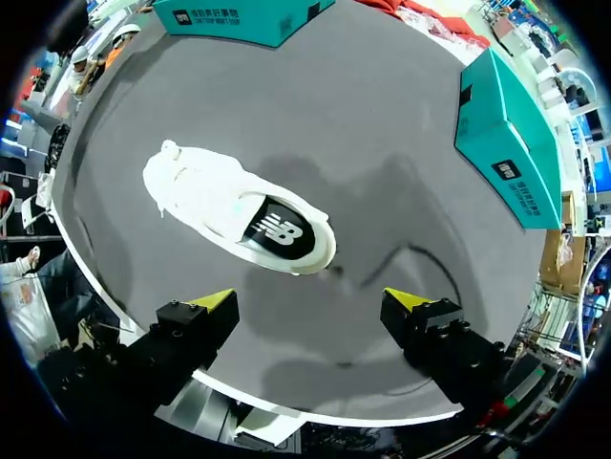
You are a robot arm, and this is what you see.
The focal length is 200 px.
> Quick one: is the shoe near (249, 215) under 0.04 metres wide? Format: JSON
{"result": false}
